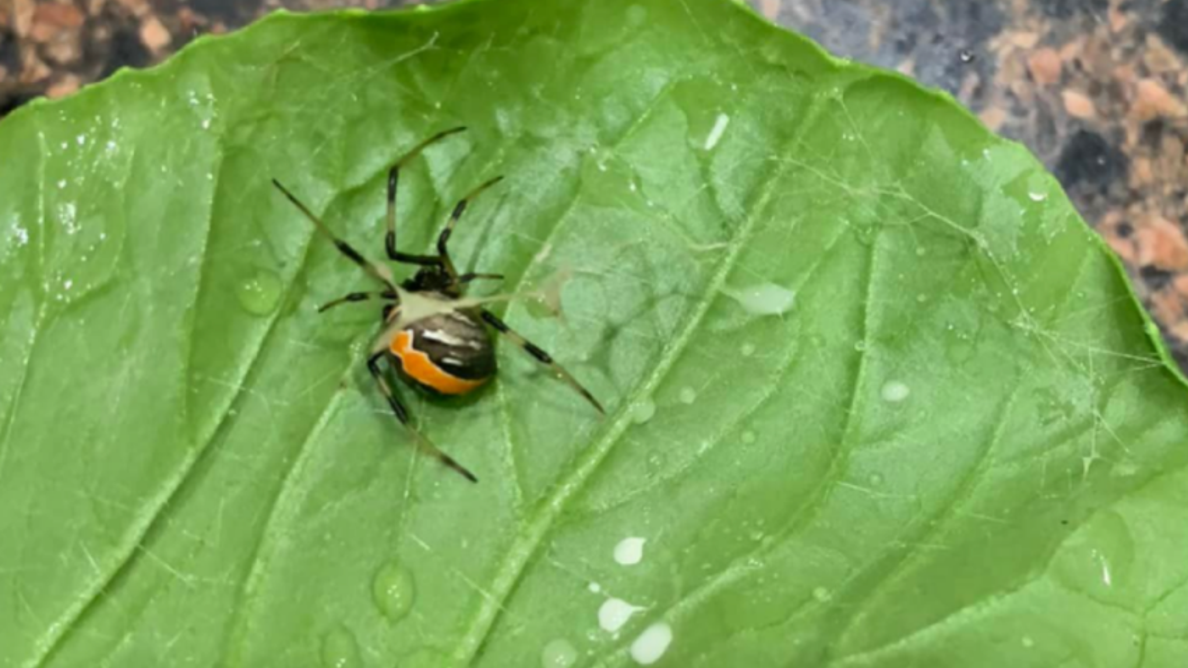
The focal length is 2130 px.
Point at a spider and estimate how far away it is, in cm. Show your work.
Pixel: (433, 315)
Endpoints: (391, 165), (478, 480)
Size in the image = sqrt((478 - 391)^2 + (480 - 165)^2) = 327 px
Physical size ≈ 2.3 cm
Distance = focal length * physical size / size in the image = 2130 * 2.3 / 327 = 15.0 cm
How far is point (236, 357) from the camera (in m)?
0.148
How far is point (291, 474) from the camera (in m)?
0.147
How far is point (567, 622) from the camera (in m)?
0.146
